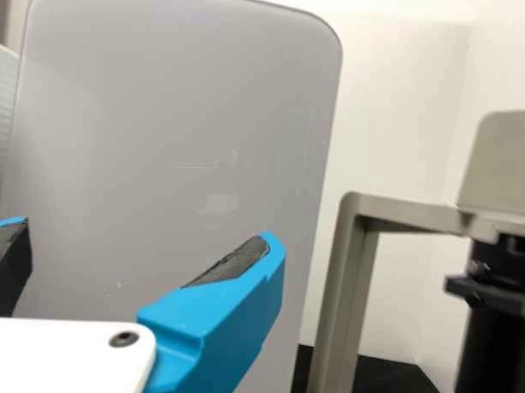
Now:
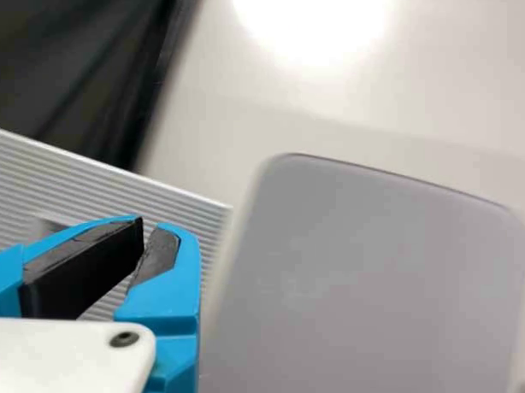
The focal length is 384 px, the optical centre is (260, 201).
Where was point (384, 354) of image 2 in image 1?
[197, 197]
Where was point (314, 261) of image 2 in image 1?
[110, 110]
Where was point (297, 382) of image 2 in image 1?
[112, 243]
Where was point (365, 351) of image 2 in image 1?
[178, 198]
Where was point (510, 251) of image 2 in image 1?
[313, 70]
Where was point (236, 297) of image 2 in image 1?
[28, 166]
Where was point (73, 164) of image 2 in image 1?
out of view
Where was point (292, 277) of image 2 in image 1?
[89, 132]
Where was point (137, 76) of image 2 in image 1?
out of view
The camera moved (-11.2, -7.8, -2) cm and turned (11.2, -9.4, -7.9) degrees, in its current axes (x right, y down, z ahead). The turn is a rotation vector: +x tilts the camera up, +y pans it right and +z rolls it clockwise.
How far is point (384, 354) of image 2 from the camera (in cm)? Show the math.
In image 1: (197, 197)
Lens distortion: small
Without the rotation = (197, 197) rotated by (-11.2, 9.4, 7.9) degrees = (256, 268)
Disparity in x = 256 - 384 = -128 px
Pixels from centre = 256 - 260 = -4 px
Depth = (focal length * move right - pixels from centre * move ahead) / disparity = (384 * (-11.2) - (-4) * (-2)) / (-128) = (-4300.8 - 8) / (-128) = -4308.8 / (-128) = 33.7 cm
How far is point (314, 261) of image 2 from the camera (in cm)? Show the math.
In image 1: (110, 110)
Lens distortion: small
Without the rotation = (110, 110) rotated by (-11.2, 9.4, 7.9) degrees = (190, 175)
Disparity in x = 190 - 314 = -124 px
Pixels from centre = 190 - 260 = -70 px
Depth = (focal length * move right - pixels from centre * move ahead) / disparity = (384 * (-11.2) - (-70) * (-2)) / (-124) = (-4300.8 - 140) / (-124) = -4440.8 / (-124) = 35.8 cm
